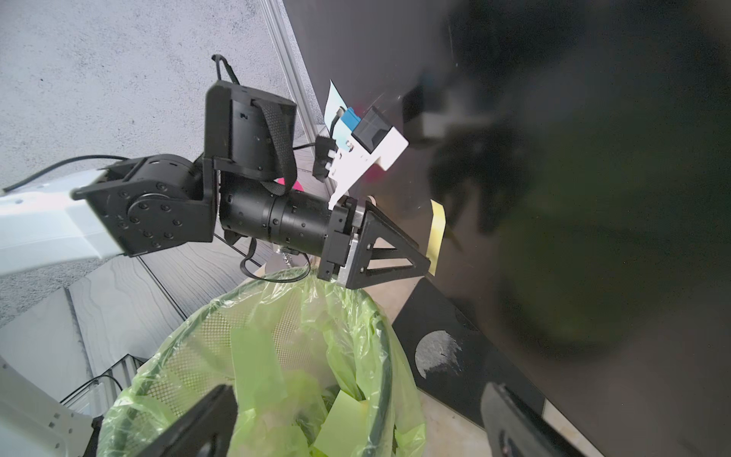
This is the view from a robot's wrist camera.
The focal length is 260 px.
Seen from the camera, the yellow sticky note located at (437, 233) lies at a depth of 25.9 cm.
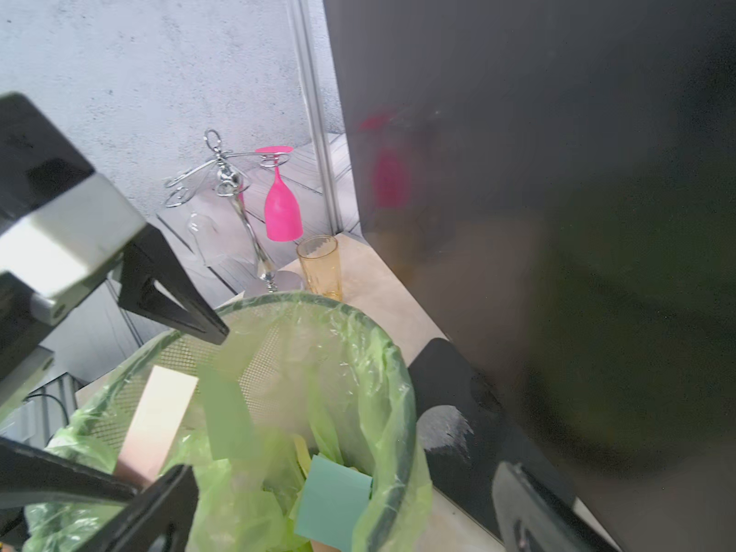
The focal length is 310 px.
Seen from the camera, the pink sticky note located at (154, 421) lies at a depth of 13.8 cm.
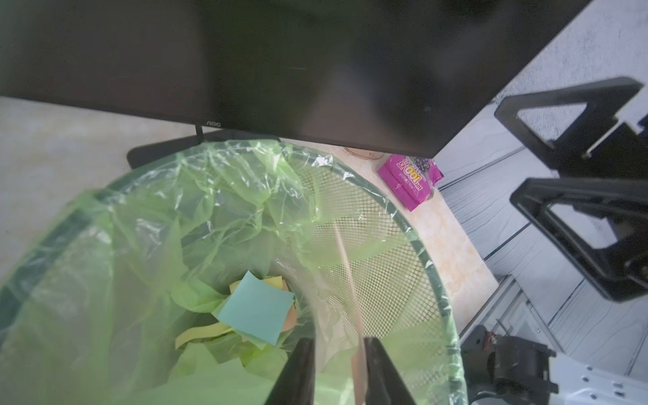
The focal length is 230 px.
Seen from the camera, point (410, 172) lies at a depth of 52.8 cm.
